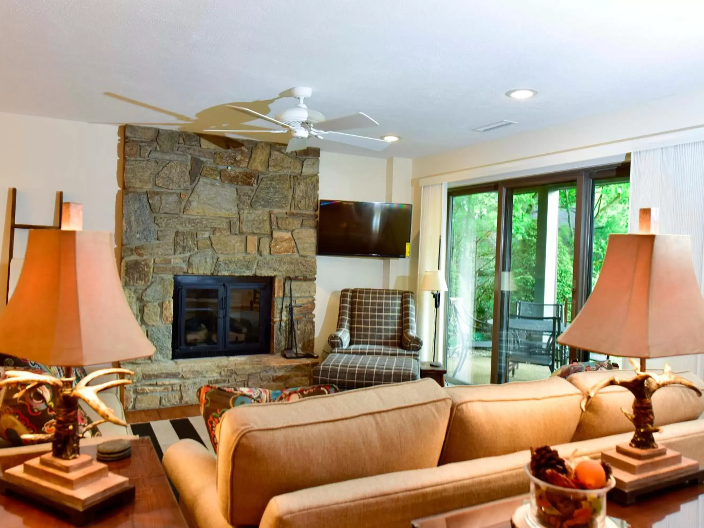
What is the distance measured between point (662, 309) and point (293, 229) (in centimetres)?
417

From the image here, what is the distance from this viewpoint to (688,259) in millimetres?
1518

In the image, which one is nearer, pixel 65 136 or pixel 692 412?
pixel 692 412

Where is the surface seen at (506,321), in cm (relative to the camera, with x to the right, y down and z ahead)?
(144, 53, 504)

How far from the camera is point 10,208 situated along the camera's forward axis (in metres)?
4.23

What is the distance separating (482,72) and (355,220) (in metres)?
2.61

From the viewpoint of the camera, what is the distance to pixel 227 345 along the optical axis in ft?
16.9

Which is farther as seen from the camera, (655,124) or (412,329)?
(412,329)

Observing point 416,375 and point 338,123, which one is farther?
point 416,375

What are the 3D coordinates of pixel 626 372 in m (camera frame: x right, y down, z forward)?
(0.92, 0.36, 1.84)

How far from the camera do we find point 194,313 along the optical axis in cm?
502

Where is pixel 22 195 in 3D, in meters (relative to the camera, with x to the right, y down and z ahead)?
(-2.67, -0.55, 4.30)

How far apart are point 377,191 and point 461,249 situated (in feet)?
3.66

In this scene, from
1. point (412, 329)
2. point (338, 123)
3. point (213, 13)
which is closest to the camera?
point (213, 13)

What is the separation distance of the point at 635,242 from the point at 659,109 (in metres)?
2.61

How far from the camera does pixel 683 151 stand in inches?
134

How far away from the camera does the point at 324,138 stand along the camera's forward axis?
3.72 m

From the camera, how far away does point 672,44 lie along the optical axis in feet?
8.81

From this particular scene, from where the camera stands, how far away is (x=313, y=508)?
1.19m

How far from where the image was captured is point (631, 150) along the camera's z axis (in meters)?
3.71

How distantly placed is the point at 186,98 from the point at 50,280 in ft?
9.19

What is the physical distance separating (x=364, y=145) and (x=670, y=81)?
195 cm

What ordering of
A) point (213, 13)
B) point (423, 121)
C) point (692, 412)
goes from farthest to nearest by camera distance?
point (423, 121), point (213, 13), point (692, 412)
